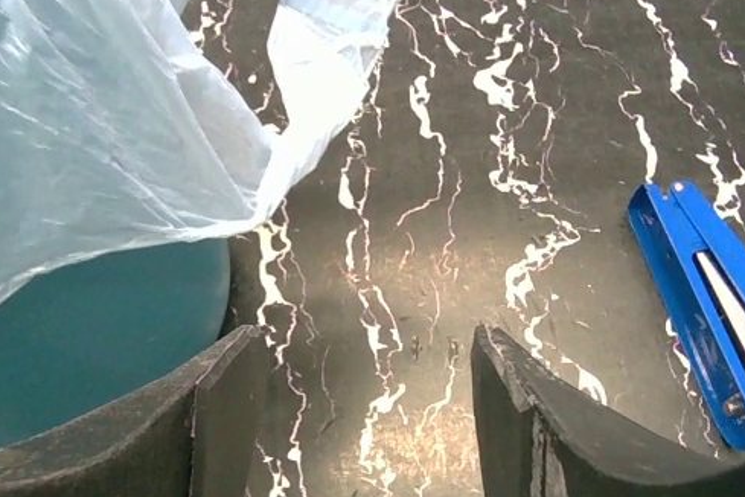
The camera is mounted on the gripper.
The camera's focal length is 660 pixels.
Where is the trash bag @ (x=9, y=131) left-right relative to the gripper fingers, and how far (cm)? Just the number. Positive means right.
-8.2

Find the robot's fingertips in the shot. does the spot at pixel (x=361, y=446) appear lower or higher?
lower

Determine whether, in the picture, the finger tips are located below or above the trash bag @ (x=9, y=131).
below

